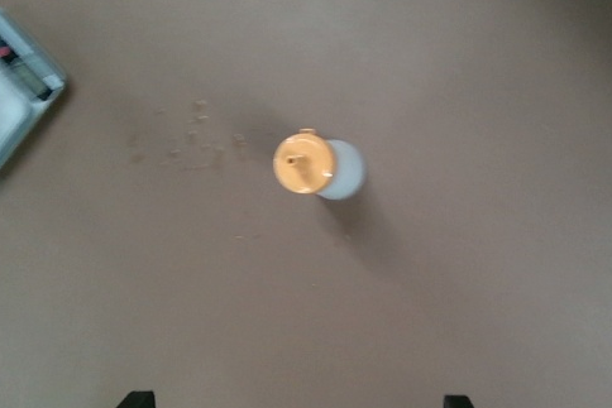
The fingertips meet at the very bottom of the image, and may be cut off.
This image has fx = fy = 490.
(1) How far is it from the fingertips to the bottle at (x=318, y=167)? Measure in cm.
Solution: about 29.8 cm
